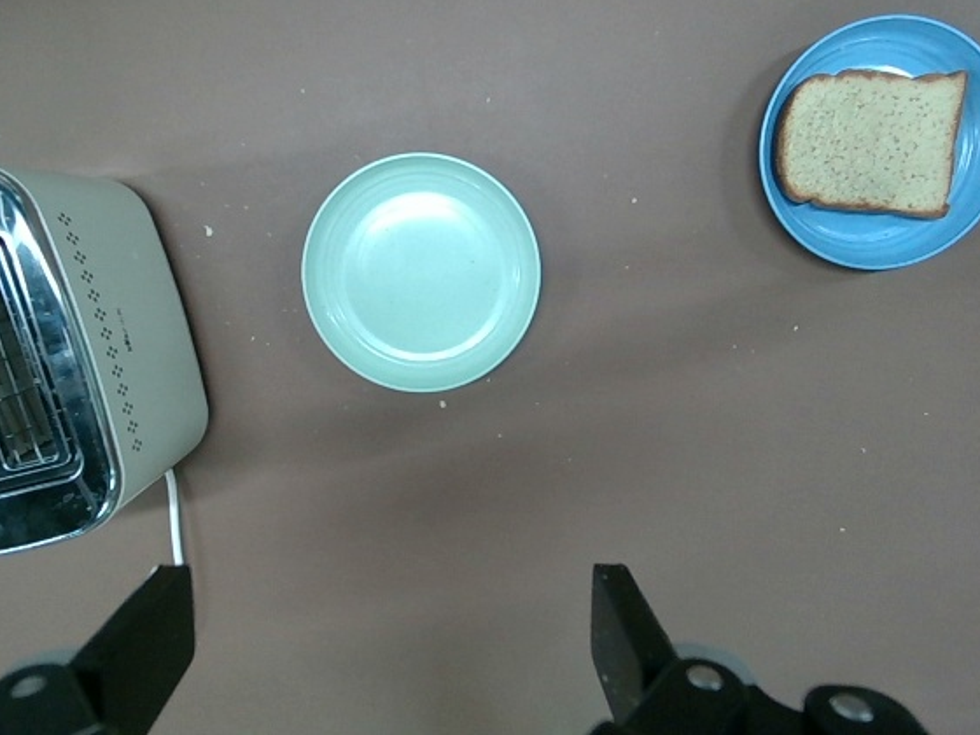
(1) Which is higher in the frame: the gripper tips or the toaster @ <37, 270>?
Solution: the toaster @ <37, 270>
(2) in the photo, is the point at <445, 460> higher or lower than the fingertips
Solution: higher
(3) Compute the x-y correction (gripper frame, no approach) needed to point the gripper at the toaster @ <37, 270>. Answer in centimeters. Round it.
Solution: left: 24 centimeters, then up: 7 centimeters
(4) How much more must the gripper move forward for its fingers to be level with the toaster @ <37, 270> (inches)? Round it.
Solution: 10 inches
